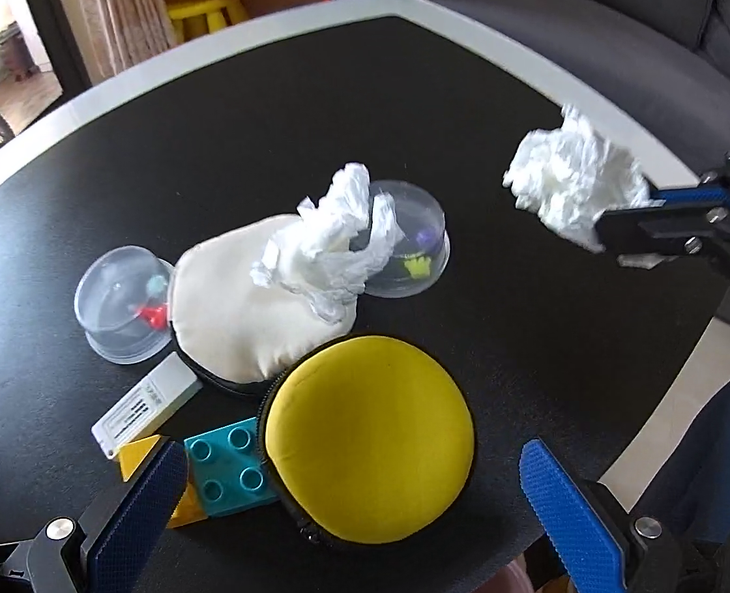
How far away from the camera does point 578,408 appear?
0.16m

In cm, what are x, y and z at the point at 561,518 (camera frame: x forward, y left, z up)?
(7.8, -4.8, -5.2)

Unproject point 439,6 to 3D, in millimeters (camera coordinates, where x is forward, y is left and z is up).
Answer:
(422, -100, 386)

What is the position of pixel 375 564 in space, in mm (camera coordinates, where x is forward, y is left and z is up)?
(129, -5, -102)

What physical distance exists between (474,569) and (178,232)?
0.742ft

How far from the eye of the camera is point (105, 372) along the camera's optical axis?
0.546ft

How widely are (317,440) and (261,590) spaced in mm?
72

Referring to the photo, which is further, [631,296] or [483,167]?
[483,167]

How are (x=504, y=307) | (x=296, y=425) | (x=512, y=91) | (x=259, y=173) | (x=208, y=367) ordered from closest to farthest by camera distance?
1. (x=296, y=425)
2. (x=208, y=367)
3. (x=504, y=307)
4. (x=259, y=173)
5. (x=512, y=91)

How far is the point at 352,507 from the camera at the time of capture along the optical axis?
0.11 m

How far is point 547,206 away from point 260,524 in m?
0.17

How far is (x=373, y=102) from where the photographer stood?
279 mm

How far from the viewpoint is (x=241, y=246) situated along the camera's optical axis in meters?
0.18

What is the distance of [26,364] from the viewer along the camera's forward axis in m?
0.17

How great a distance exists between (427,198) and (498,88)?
0.20m

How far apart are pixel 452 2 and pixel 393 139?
1.365ft

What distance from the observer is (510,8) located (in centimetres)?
48.2

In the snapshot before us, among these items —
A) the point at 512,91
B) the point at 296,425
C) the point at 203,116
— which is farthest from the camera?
the point at 512,91

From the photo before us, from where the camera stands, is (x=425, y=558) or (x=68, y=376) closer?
(x=425, y=558)

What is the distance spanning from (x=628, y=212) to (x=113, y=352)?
0.23m

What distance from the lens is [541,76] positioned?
12.92 inches

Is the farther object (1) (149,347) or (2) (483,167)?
(2) (483,167)

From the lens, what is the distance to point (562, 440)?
0.508ft
